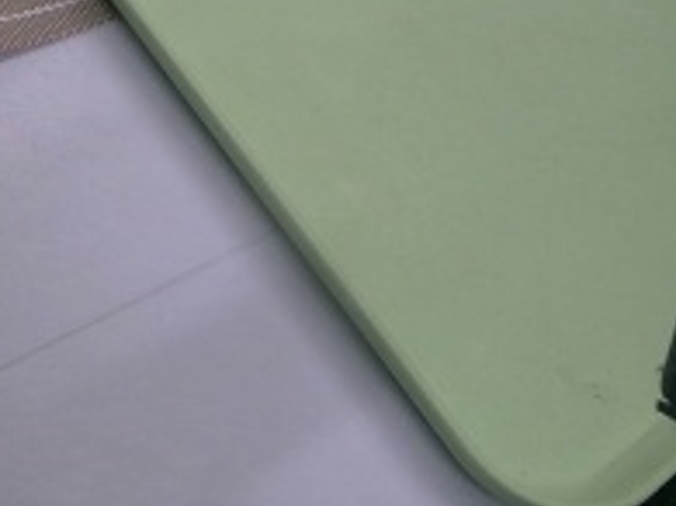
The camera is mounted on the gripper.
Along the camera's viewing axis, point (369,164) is 23.3 cm out.
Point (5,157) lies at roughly 20.1 cm from the camera.
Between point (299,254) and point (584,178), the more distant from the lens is point (584,178).
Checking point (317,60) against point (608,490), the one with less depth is point (608,490).
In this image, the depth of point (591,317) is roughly 22.8 cm.
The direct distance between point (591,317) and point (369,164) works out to 7.9 cm.
